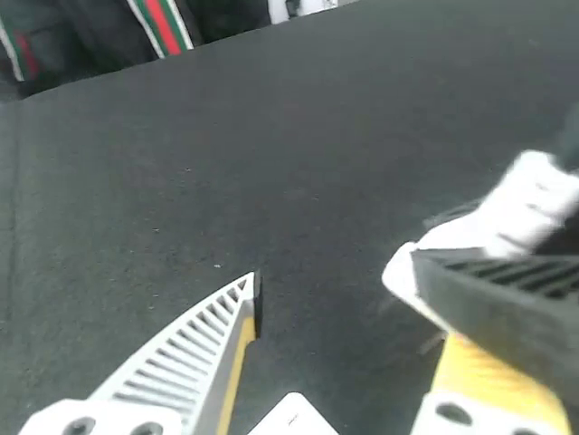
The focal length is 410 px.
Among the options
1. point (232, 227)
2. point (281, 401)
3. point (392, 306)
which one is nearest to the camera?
point (281, 401)

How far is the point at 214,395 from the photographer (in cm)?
8.7

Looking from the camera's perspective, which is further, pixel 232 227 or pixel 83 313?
pixel 232 227

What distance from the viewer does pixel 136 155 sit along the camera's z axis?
0.328 m

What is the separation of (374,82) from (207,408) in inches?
12.94

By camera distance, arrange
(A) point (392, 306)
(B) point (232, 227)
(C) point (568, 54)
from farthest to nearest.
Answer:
(C) point (568, 54)
(B) point (232, 227)
(A) point (392, 306)

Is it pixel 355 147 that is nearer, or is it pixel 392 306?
pixel 392 306

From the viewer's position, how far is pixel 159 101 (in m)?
0.372

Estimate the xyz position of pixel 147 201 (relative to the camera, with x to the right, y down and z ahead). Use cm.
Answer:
(-9.4, -0.8, 29.2)

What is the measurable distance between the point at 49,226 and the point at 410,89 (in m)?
0.298

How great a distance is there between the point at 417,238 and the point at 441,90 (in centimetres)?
15.8

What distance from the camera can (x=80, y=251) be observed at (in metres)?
0.269

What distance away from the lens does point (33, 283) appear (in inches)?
10.07

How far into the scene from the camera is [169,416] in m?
0.073

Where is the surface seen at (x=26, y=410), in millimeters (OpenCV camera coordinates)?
(-126, 98, 205)

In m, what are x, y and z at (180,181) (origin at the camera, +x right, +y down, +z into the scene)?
(-0.073, -0.022, 0.302)

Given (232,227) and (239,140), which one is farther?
(239,140)

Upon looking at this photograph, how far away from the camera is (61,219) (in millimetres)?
290

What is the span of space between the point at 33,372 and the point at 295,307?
142 millimetres

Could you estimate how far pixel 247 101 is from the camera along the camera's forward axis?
360mm

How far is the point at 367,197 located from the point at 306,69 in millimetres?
167

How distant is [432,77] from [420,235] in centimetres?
17.2

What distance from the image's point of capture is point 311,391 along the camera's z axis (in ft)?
0.648
